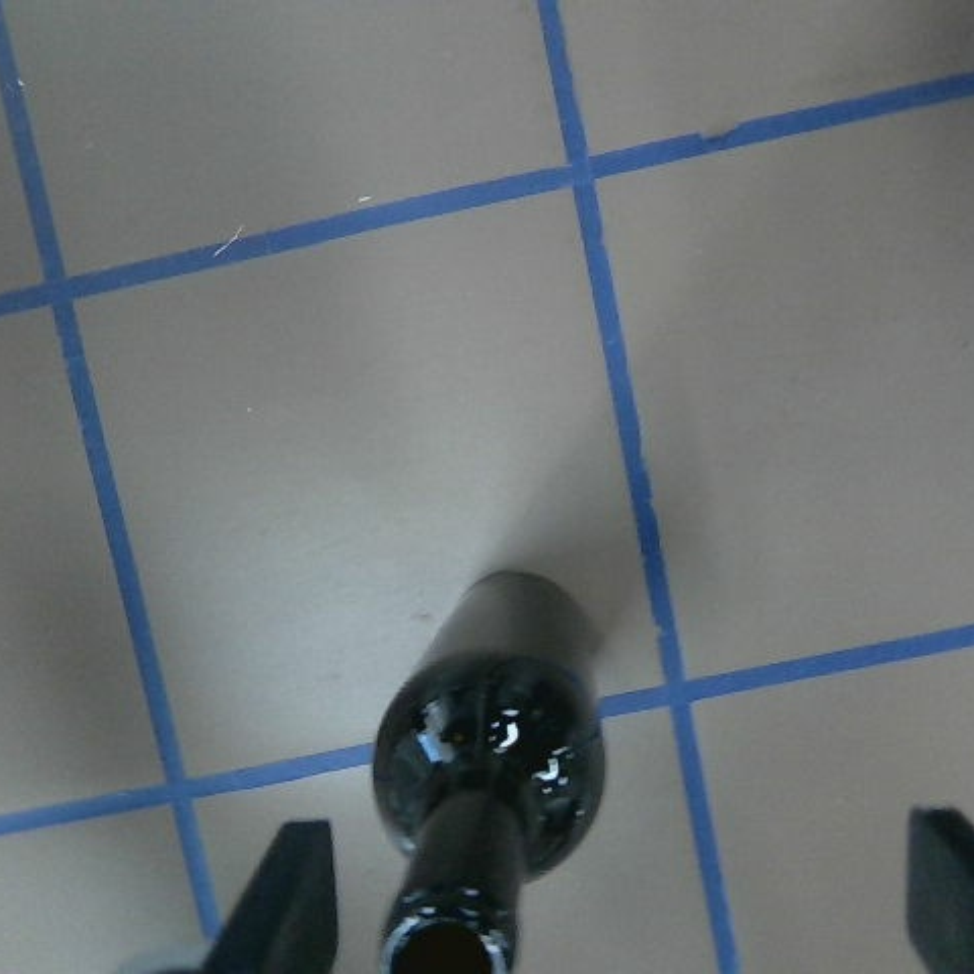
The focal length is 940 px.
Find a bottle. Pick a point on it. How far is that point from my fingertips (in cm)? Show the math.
Where the fingertips would meet: at (615, 833), depth ≈ 16.0 cm
Bottle: at (488, 759), depth ≈ 26.1 cm
Ahead = object depth − fingertip depth = 26.1 − 16.0 = 10.1 cm
Right of the fingertips ≈ -2.9 cm
Down from the fingertips ≈ 1.8 cm
Straight-line distance = √(ahead² + right² + down²) = √(10.1² + (-2.9)² + 1.8²) = 10.7 cm
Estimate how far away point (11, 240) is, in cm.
42.2
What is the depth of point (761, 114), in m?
0.409
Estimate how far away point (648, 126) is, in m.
0.410
